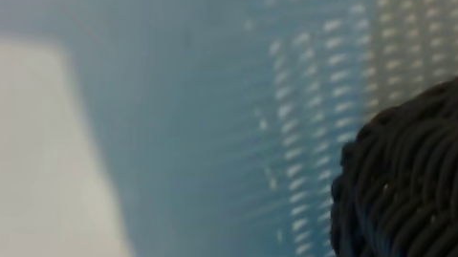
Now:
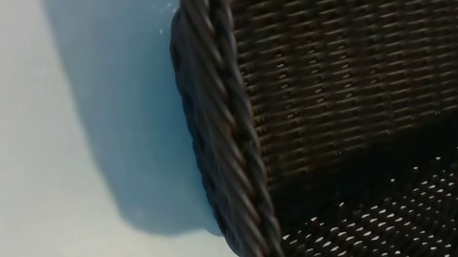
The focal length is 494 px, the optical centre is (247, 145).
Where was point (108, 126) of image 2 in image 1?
[220, 215]
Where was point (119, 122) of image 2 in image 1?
[233, 210]
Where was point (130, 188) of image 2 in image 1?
out of view
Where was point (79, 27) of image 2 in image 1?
[212, 88]
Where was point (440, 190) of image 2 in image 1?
out of view
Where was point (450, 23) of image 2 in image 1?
out of view
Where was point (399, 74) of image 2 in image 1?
out of view
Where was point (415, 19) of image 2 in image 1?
out of view
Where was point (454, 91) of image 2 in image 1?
out of view
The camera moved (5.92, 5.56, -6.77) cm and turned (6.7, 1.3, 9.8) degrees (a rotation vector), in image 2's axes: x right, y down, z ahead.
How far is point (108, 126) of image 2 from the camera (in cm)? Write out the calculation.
In image 1: (220, 215)
Lens distortion: small
With the camera's turn undone = (220, 215) rotated by (-6.7, -1.3, -9.8) degrees = (226, 280)
Parallax in y = 280 − 126 = 154 px
Pixels from centre = 280 − 145 = 135 px
Depth = (focal length × move down − pixels from centre × move ahead) ÷ parallax = (494 × 5.56 − 135 × (-6.77)) ÷ 154 = (2746.64 − (-913.95)) ÷ 154 = 3660.59 ÷ 154 = 23.8 cm
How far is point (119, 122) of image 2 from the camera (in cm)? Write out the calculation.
In image 1: (233, 210)
Lens distortion: small
With the camera's turn undone = (233, 210) rotated by (-6.7, -1.3, -9.8) degrees = (238, 272)
Parallax in y = 272 − 122 = 150 px
Pixels from centre = 272 − 145 = 127 px
Depth = (focal length × move down − pixels from centre × move ahead) ÷ parallax = (494 × 5.56 − 127 × (-6.77)) ÷ 150 = (2746.64 − (-859.79)) ÷ 150 = 3606.43 ÷ 150 = 24.0 cm
